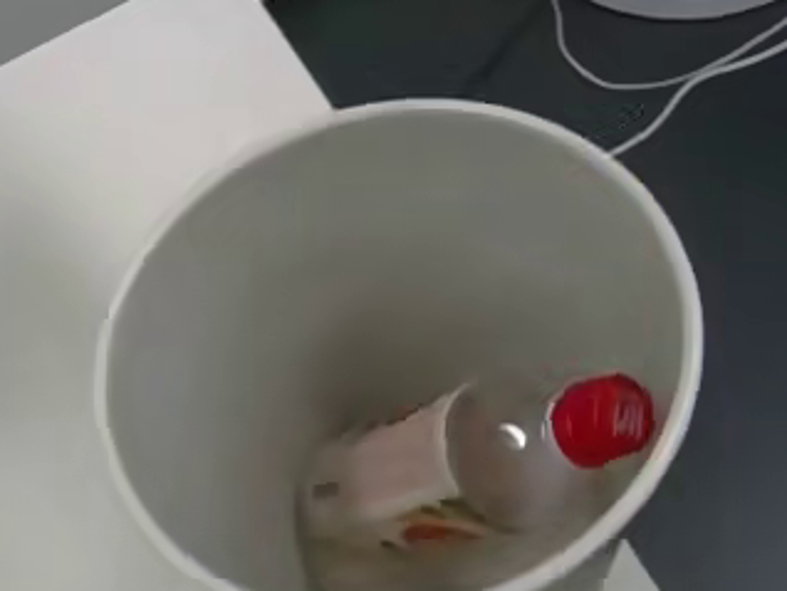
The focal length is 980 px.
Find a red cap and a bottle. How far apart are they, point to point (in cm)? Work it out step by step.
Red cap: at (595, 424), depth ≈ 35.2 cm
Bottle: at (476, 483), depth ≈ 40.5 cm
Difference across the image ≈ 4.4 cm
Depth difference = 40.5 - 35.2 = 5.3 cm
Straight-line distance = sqrt(difference across the image^2 + depth difference^2) = sqrt(4.4^2 + 5.3^2) = 6.9 cm
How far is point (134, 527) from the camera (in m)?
0.583
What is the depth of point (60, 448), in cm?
62.0
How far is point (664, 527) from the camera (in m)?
1.268
